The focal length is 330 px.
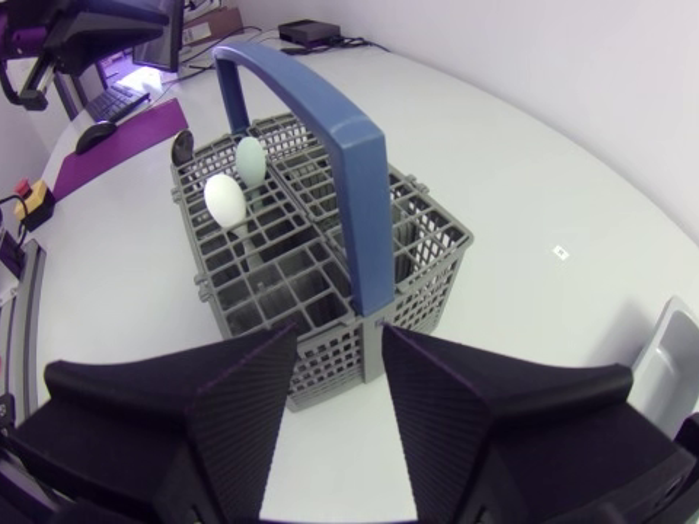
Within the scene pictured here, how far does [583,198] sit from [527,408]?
17.99 inches

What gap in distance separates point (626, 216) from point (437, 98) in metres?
0.399

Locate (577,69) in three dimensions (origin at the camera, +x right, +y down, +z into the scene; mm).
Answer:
(383, -313, 383)

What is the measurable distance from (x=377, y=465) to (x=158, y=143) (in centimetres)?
63.7

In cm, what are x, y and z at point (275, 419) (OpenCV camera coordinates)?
(-2.2, 4.8, 9.0)

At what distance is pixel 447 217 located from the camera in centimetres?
19.4

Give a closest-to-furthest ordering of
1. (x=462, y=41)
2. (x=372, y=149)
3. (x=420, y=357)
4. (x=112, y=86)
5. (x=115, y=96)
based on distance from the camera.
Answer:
(x=420, y=357)
(x=372, y=149)
(x=462, y=41)
(x=115, y=96)
(x=112, y=86)

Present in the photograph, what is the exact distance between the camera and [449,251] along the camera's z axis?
0.186m

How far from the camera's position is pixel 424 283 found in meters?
0.189

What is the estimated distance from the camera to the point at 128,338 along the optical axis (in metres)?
0.286

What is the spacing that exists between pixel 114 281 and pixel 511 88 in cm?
73.8

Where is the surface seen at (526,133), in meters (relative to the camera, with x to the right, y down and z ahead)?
(0.301, -0.214, 0.473)

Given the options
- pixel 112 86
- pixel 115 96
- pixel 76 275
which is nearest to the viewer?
pixel 76 275

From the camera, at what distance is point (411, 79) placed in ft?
2.053

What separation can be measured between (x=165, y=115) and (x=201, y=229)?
0.608m

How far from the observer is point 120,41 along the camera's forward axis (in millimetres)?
159

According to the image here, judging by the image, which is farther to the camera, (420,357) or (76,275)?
(76,275)

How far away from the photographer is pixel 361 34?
827 mm

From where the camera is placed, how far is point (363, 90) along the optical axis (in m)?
0.592

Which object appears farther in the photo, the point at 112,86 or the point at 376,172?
the point at 112,86

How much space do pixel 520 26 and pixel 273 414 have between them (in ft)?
2.177

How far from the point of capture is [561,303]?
280 millimetres

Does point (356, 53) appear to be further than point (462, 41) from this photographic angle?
Yes
